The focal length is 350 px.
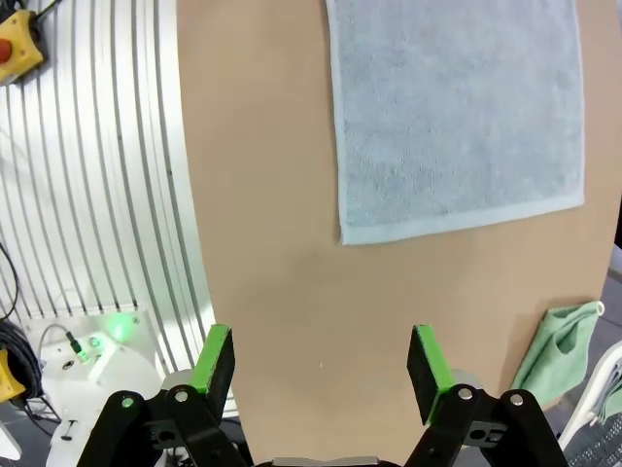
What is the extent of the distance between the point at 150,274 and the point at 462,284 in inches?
15.61

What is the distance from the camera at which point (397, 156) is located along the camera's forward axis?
309 millimetres

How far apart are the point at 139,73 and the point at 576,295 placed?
2.248 ft

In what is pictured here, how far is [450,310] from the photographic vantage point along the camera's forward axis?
379 mm

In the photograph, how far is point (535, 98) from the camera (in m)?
0.312

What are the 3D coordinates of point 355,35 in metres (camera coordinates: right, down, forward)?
(0.037, -0.177, 0.268)

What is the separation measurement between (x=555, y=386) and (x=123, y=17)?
833mm

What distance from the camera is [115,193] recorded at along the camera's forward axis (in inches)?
15.77

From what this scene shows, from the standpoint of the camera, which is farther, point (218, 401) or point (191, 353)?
point (191, 353)

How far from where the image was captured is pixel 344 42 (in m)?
0.268

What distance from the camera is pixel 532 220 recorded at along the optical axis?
362mm

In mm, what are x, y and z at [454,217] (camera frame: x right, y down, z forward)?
(146, -22, 340)

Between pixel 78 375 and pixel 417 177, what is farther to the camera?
pixel 78 375

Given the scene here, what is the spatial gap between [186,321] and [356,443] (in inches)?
11.67

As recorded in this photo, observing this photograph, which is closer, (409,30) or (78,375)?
(409,30)

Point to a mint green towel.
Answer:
[559,342]

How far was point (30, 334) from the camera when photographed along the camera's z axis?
424 millimetres

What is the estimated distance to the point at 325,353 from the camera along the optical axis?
36.6 cm
